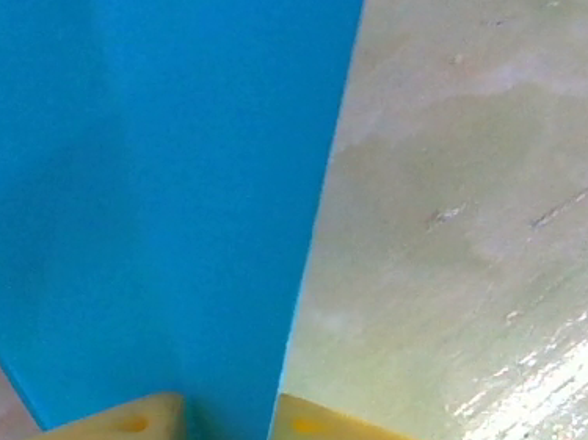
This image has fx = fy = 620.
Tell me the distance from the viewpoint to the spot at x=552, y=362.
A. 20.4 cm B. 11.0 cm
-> B
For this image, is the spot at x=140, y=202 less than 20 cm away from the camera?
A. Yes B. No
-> A
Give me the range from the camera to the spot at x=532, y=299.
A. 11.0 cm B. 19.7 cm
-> A
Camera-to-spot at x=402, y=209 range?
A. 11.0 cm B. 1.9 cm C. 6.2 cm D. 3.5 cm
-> A
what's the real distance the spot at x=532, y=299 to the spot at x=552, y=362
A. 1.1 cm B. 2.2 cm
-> A
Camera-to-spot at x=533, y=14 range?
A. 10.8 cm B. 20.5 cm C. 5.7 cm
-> A
